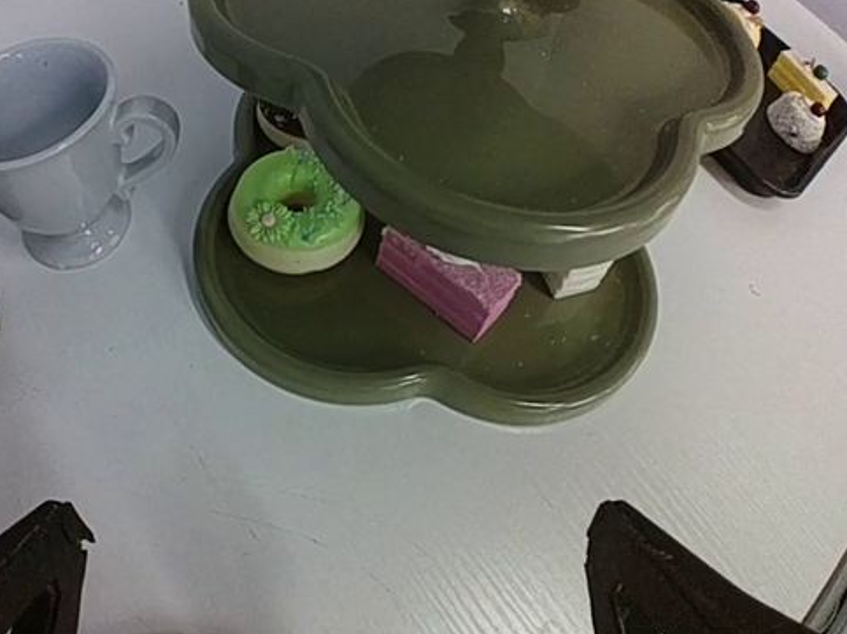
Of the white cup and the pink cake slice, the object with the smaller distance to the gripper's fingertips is the pink cake slice.
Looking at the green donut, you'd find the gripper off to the right in this shot.
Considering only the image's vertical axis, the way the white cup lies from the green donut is up.
